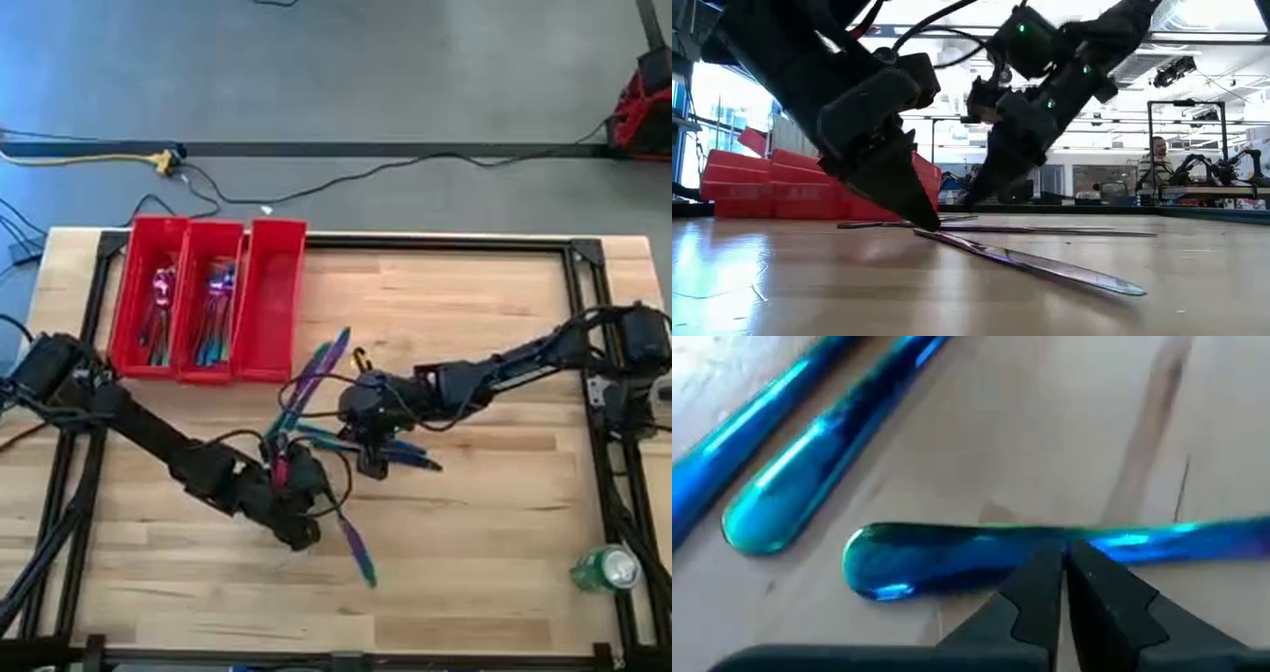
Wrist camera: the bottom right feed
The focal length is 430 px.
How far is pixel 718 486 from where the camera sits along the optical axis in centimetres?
14.0

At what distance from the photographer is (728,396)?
0.152 m

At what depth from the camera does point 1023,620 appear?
0.211ft

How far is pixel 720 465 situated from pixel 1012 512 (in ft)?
0.294

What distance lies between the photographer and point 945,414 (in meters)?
0.149

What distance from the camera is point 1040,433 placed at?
146 millimetres

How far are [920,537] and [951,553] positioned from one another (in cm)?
1.1

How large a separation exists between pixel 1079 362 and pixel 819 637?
12.4 cm

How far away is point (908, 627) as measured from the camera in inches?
4.97

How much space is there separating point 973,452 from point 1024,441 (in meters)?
0.018

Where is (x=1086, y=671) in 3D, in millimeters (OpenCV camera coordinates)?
(23, 33, 84)

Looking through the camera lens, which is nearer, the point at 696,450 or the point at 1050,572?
the point at 1050,572

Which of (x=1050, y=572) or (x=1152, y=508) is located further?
(x=1152, y=508)

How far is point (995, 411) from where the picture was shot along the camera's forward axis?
149 mm

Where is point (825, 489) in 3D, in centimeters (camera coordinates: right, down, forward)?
(-4.4, -0.5, 14.0)

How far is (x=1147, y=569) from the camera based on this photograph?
0.130 metres

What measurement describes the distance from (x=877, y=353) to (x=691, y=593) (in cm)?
9.4

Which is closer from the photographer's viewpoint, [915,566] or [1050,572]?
[1050,572]

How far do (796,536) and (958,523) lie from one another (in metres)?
0.048

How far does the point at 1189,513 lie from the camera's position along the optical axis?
0.443 ft

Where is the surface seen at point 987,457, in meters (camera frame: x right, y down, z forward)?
(0.006, -0.016, 0.143)
